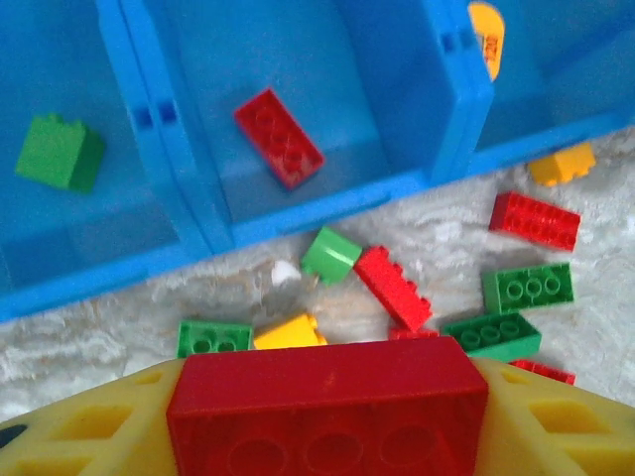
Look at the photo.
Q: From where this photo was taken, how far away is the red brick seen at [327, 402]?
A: about 6.8 centimeters
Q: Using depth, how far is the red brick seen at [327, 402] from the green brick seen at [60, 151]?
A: about 24.8 centimeters
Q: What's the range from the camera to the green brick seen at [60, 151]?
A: about 23.7 centimeters
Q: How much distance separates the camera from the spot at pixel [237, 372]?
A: about 7.7 centimeters
